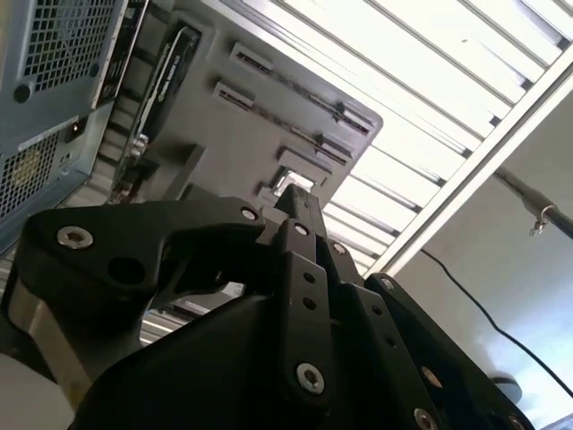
The spot at <303, 248> sits 10.8 centimetres from the camera.
In terms of distance to the camera, between the spot at <161, 248> and the spot at <306, 119> the larger belongs to the spot at <306, 119>.
Comparing the spot at <164, 269> with the spot at <139, 181>, the nearer to the camera is the spot at <164, 269>.
The camera sees the spot at <67, 296> at a depth of 6.6 centimetres.
Seen from the camera, the spot at <352, 131> lies at a depth of 34.5 centimetres.
